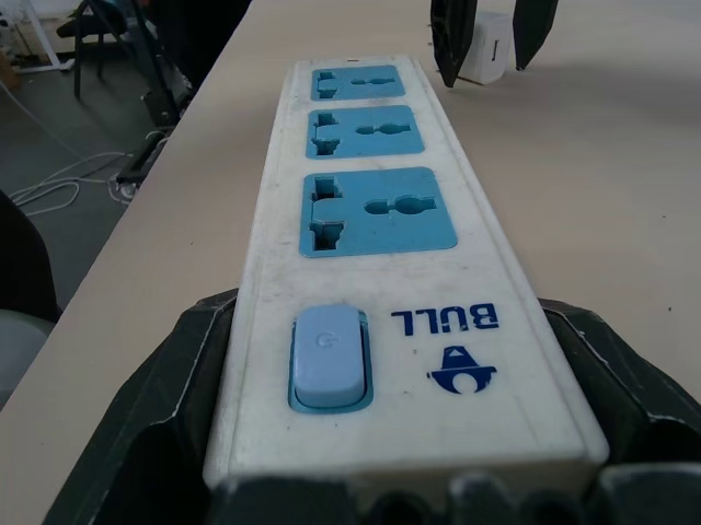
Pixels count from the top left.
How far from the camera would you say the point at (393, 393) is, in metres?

The camera is 0.063 metres from the point at (393, 393).

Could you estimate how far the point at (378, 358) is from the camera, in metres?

Somewhere near 0.067 metres.

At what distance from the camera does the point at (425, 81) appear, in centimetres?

I'd estimate 15.6 centimetres.

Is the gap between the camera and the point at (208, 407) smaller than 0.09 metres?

yes

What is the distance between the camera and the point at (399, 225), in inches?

That's 3.6 inches.

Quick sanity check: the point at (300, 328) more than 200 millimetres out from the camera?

no

